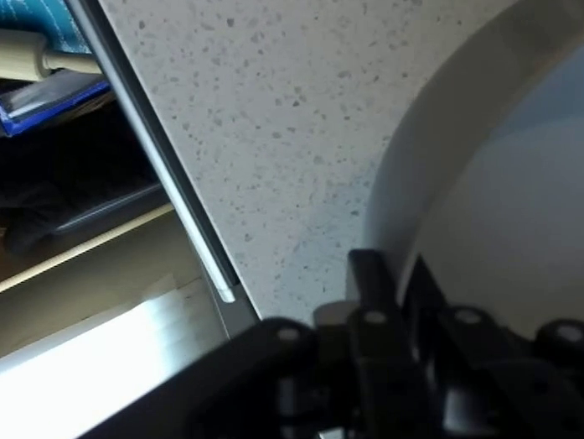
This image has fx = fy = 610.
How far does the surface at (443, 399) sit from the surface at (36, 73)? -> 74.3 cm
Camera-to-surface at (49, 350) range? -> 91.0 cm
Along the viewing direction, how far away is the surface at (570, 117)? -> 20.6 cm
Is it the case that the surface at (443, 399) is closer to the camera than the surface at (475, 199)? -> yes
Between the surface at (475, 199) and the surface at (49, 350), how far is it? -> 84.5 cm
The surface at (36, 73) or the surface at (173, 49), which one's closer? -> the surface at (173, 49)
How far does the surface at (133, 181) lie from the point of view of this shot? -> 85.4 cm
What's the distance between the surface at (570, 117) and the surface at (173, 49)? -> 14.8 cm
